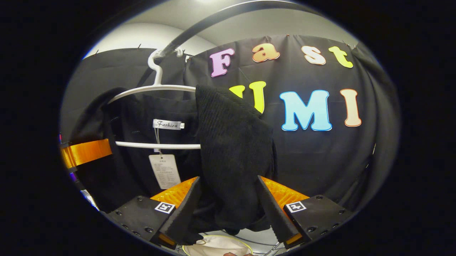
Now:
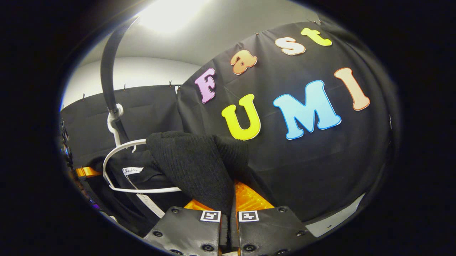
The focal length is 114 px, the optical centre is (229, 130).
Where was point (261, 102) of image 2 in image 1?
[269, 92]
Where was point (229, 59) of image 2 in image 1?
[252, 46]
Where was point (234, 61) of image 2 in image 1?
[256, 50]
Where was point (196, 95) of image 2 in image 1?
[206, 68]
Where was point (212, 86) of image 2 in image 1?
[226, 64]
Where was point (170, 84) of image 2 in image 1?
[183, 53]
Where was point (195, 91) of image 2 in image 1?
[207, 65]
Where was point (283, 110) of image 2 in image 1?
[286, 103]
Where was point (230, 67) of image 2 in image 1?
[250, 53]
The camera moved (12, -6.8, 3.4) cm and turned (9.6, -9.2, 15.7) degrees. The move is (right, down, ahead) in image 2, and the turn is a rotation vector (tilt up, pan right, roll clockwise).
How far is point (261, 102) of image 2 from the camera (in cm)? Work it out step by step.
Same point in image 1: (269, 92)
Lens distortion: too large to triangulate
Estimated depth: about 71.9 cm
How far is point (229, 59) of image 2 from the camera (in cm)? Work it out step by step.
Same point in image 1: (252, 46)
Lens distortion: too large to triangulate
Estimated depth: about 88.6 cm
